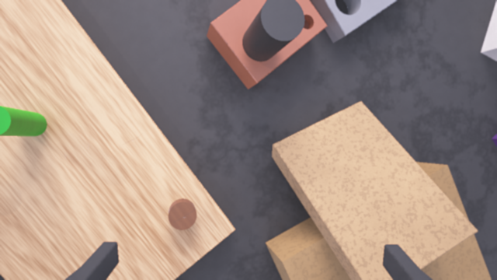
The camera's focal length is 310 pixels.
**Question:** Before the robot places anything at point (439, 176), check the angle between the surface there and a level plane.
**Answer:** 0°

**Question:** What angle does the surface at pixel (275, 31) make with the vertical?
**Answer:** 90°

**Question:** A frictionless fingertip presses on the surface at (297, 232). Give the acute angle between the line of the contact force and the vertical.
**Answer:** 90°

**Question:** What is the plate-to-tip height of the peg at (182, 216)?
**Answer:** 1 cm

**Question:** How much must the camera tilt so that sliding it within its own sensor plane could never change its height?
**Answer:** 13°

